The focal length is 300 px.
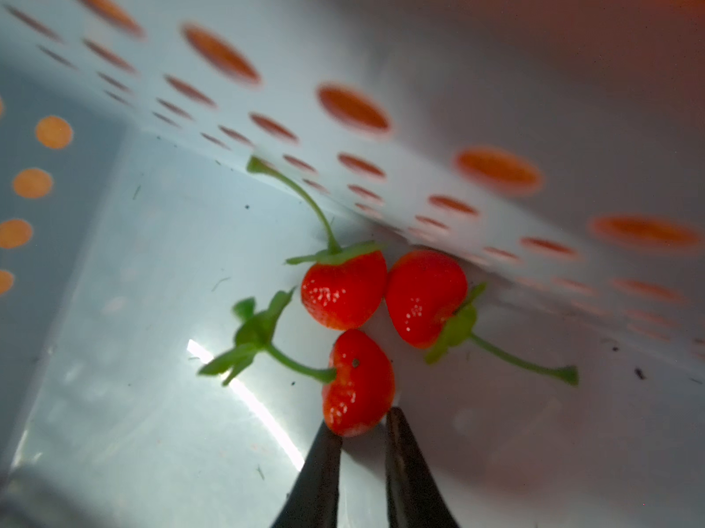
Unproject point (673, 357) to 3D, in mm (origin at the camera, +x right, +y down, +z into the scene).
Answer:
(96, 26, 84)

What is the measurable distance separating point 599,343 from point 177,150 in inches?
5.93

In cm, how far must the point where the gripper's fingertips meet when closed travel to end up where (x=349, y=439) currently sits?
0.9

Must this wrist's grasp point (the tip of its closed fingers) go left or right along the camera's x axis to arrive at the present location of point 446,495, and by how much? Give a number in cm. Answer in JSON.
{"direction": "right", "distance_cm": 2.5}

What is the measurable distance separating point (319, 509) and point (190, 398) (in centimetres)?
6.7

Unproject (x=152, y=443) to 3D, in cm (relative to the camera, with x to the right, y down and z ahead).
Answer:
(-7.0, 5.9, 10.9)

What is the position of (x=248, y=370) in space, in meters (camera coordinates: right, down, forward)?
(-0.035, 0.034, 0.104)

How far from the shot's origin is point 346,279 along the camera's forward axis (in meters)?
0.081

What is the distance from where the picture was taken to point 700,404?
8.5cm

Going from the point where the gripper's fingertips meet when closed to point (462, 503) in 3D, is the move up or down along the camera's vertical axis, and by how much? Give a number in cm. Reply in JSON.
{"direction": "down", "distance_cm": 2.3}

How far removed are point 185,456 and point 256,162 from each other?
0.320 ft

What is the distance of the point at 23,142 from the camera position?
8.4 cm

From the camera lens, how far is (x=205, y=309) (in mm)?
105

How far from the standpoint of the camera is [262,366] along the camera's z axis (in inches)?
4.05

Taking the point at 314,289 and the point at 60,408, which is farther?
the point at 60,408

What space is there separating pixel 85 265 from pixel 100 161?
0.035m

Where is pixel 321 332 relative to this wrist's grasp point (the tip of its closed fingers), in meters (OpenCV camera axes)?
(-0.015, -0.028, 0.004)

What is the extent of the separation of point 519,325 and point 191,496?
0.124 metres

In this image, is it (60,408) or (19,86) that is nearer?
(19,86)

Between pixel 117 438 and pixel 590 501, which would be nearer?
pixel 590 501

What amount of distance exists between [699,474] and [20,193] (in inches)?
8.43

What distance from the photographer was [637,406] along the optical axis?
0.088m

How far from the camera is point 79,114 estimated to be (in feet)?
0.304

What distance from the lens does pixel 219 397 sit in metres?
0.105

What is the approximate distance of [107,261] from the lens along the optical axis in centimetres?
10.9
